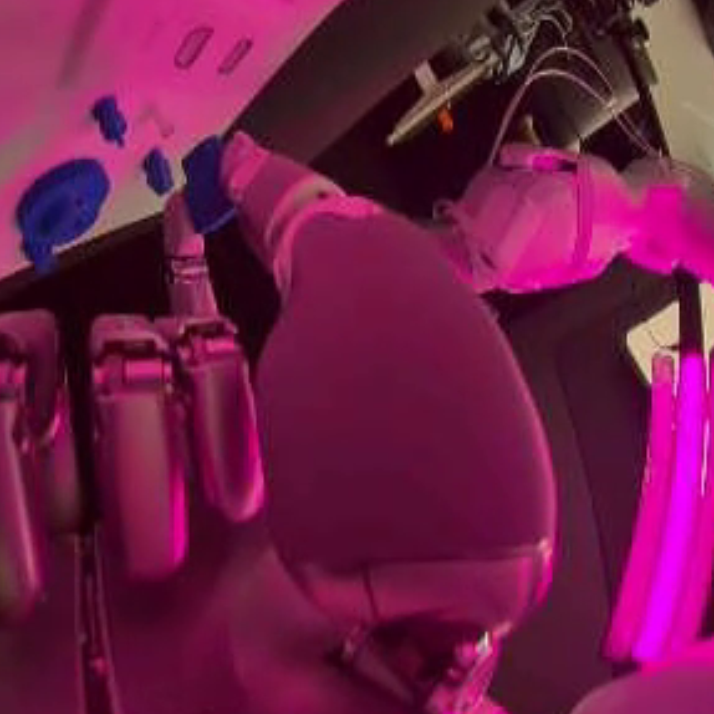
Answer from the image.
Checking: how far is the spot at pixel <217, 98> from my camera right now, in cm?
17.8 cm
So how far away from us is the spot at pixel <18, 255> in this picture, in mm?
137 mm
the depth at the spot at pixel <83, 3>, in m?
0.057 m
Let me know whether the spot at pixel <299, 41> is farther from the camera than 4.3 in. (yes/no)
yes
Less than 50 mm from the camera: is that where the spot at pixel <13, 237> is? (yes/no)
no
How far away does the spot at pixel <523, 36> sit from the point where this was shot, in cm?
87.4 cm
